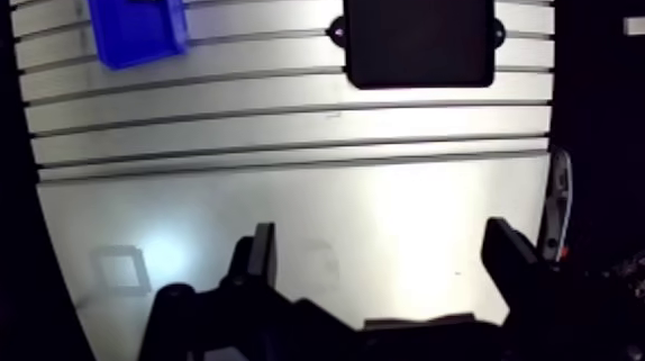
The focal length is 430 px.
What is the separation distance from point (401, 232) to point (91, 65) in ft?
1.657

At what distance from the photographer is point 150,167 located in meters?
0.577

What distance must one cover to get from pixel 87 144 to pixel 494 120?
592mm

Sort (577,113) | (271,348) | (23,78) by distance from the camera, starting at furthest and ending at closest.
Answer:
(577,113) → (23,78) → (271,348)

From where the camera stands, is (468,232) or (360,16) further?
(468,232)

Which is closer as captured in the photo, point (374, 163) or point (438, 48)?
point (438, 48)

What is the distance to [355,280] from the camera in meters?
0.649

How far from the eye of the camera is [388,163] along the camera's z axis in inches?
23.24

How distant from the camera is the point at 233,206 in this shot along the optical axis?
59.3cm

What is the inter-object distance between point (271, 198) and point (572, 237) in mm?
1751

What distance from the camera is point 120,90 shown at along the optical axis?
0.538 meters

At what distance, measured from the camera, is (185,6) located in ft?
1.669

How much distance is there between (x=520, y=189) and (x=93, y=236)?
0.662 m

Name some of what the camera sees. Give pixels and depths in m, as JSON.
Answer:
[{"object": "flat black tray", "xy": [421, 29], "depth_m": 0.531}, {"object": "blue bin", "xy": [112, 34], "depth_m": 0.479}]

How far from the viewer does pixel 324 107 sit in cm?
56.8

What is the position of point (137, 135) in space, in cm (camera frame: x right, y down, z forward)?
(-25.6, -6.3, 55.9)

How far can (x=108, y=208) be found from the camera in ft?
1.907

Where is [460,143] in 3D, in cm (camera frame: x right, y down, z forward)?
(19.8, -5.3, 59.7)
